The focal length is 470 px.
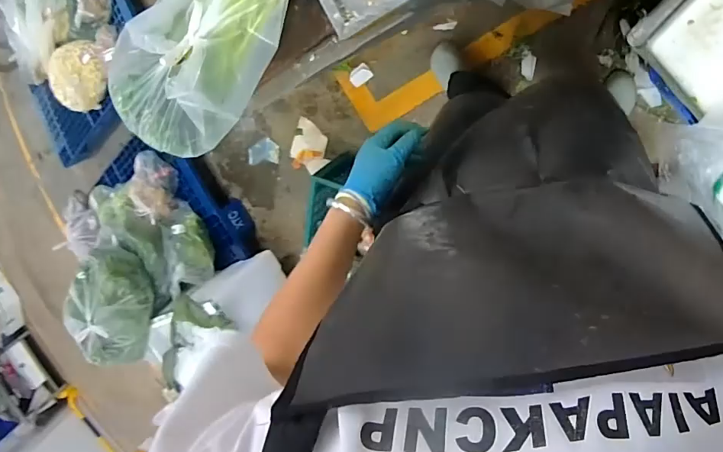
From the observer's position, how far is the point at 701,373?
18.6 centimetres

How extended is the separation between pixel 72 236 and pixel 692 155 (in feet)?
7.747

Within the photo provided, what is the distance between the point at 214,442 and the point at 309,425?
0.057 metres

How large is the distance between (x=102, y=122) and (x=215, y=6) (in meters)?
1.576

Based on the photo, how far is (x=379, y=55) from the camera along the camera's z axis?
1.402 meters

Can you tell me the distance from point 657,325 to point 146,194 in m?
1.829

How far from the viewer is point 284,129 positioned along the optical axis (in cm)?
167.9

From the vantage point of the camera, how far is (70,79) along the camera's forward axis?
5.459 feet

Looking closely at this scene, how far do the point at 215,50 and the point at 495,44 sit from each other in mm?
848

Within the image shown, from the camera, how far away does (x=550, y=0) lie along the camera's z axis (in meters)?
0.899

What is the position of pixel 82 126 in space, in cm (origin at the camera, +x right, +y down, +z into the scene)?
(-140.3, -41.4, 199.2)

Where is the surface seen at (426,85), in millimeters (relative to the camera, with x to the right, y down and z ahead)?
(202, -444, 1433)

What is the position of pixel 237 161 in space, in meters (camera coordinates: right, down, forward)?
(-0.503, -0.245, 1.839)

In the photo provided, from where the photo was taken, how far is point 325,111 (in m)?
1.541

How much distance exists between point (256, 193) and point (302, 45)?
94.0cm

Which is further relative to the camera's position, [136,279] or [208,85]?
[136,279]

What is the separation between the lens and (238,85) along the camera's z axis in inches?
33.89

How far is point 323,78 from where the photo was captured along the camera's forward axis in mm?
1502

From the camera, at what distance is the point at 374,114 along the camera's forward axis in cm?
152.9
